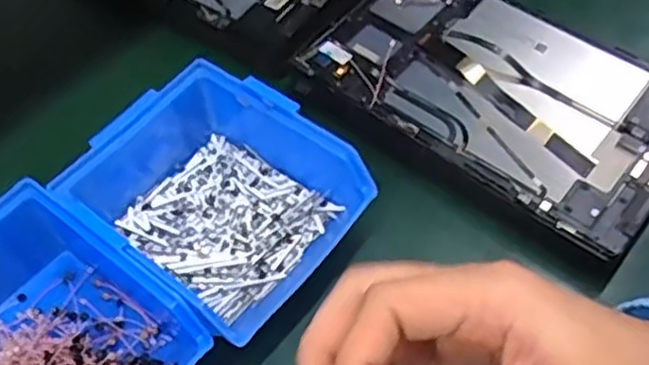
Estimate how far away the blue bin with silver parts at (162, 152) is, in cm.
41.8
